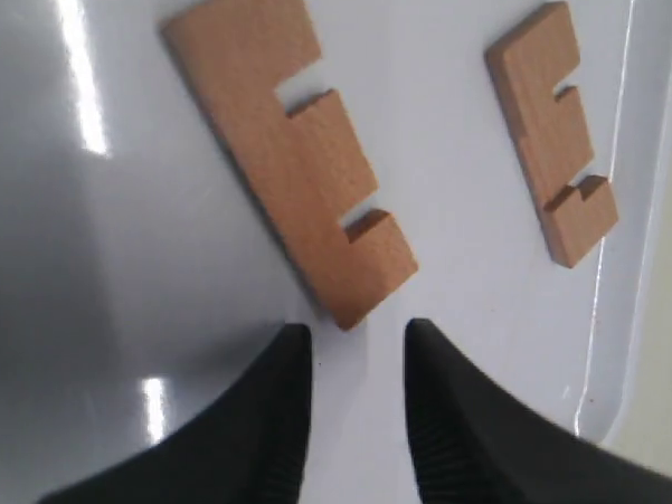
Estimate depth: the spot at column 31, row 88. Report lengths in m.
0.087

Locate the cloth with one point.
Not found

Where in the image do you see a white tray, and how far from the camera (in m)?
column 115, row 268, 0.103 meters

